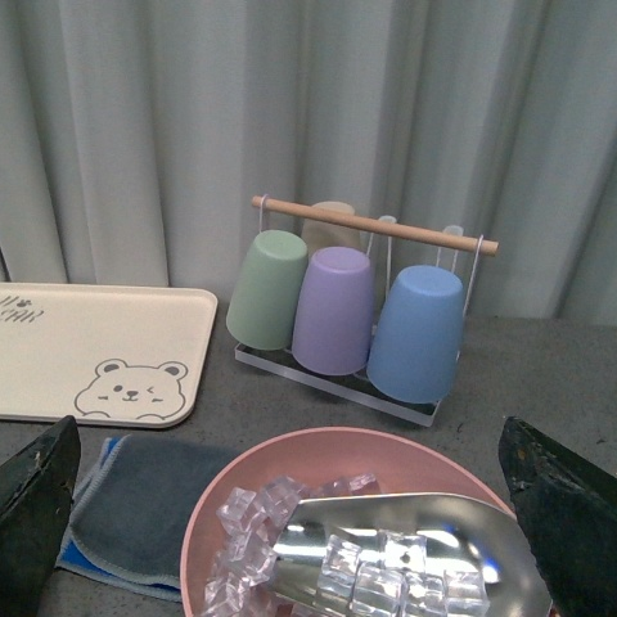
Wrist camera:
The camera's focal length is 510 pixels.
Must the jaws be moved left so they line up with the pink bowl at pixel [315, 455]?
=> no
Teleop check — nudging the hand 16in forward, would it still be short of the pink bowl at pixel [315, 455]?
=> no
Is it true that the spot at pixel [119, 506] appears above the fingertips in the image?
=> no
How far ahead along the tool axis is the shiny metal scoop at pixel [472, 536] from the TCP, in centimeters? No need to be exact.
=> 11cm
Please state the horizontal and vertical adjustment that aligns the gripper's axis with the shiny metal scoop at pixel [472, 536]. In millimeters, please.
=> 123mm to the right, 179mm down
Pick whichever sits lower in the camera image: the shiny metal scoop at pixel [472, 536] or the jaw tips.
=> the shiny metal scoop at pixel [472, 536]
